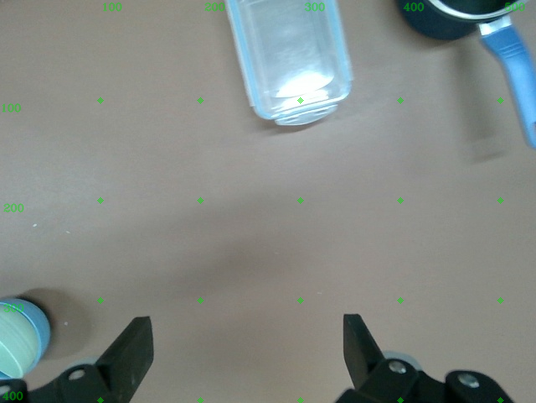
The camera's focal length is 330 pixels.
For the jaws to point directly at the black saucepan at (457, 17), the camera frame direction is up.
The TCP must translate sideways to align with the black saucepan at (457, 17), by 9.5 inches right.
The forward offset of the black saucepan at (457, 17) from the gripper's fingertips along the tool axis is 10.1 inches.
